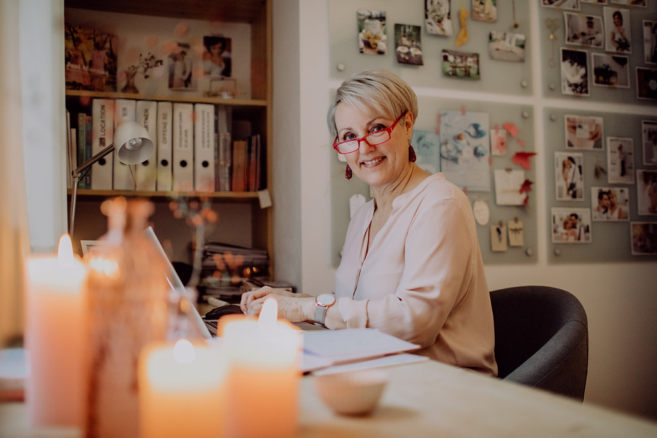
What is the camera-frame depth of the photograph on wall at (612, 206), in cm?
233.8
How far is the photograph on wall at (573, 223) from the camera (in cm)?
228.3
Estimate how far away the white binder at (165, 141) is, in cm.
218.2
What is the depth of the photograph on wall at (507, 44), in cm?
224.4
